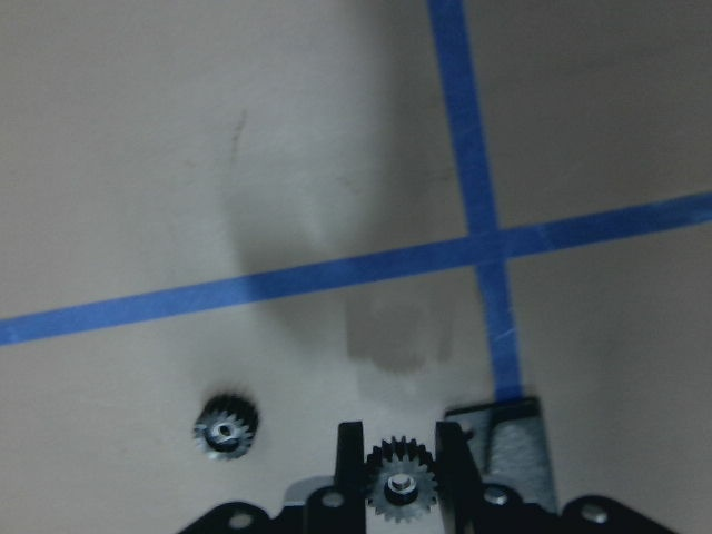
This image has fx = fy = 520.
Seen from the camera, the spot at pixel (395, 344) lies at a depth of 0.181 m.
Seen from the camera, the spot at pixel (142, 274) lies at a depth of 0.176 m.
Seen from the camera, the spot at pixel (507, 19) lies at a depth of 0.149 m.
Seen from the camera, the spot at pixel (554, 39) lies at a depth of 0.150 m.
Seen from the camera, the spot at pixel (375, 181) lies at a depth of 0.164 m.
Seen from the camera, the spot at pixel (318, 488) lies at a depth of 0.115 m.
